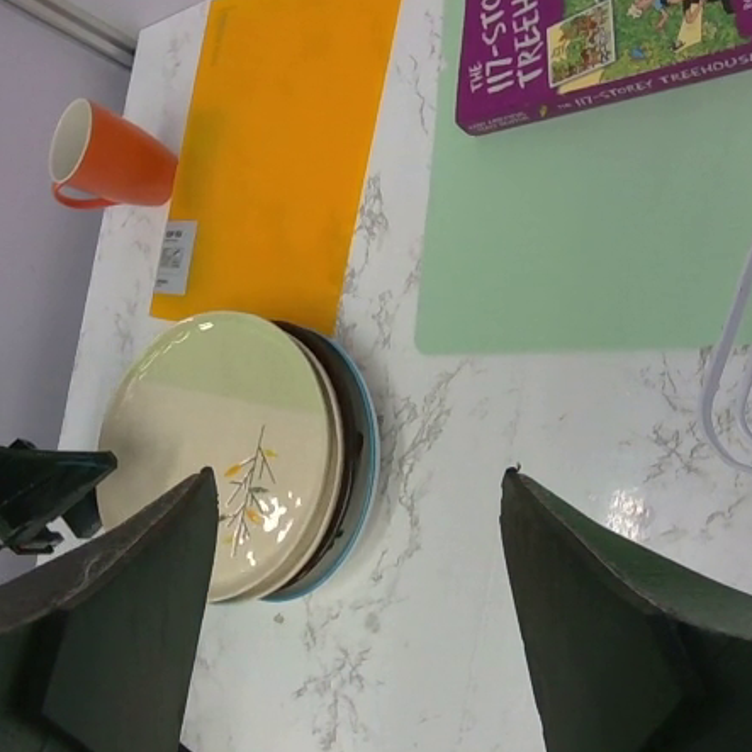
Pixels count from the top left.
Relative to the camera, what is the 3D location of the orange mug? Give three values in inches along the axes x right, y down, z forward.
Answer:
(-9.6, -8.8, 24.1)
What is the position of the purple book expressed in the camera frame? Axes: x right, y down, z forward. Answer in inches.
Answer:
(4.1, -7.9, 15.1)
